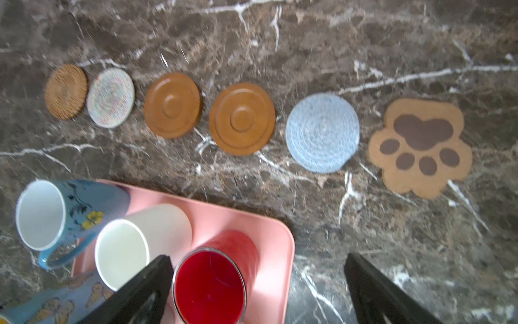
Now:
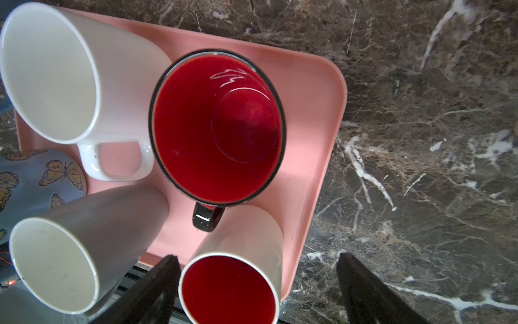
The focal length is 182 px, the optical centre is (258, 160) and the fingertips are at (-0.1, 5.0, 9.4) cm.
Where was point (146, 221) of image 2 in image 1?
out of view
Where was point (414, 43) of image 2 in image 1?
[331, 209]
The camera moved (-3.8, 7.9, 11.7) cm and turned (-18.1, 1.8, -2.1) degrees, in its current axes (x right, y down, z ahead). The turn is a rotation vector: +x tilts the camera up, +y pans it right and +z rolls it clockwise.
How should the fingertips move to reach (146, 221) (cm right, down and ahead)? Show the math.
Match in image 1: out of view, so can't triangulate
Depth by eye ≈ 19.0 cm
Right of the camera ≈ -11.8 cm
Down from the camera ≈ 5.9 cm
Offset = (right, down, depth) - fingertips = (-11.8, 5.9, 19.0) - (-0.1, 5.0, 9.4) = (-11.7, 0.9, 9.6) cm
Between the fingers? no
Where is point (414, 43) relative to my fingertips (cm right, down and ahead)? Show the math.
Match in image 1: (331, 209)
Lens distortion: small, but non-square pixels can throw off triangulation
Depth by eye ≈ 15.6 cm
Right of the camera ≈ 13.4 cm
Down from the camera ≈ -9.5 cm
Offset = (right, down, depth) - fingertips = (13.4, -9.5, 15.6) - (-0.1, 5.0, 9.4) = (13.5, -14.5, 6.2) cm
Between the fingers? no
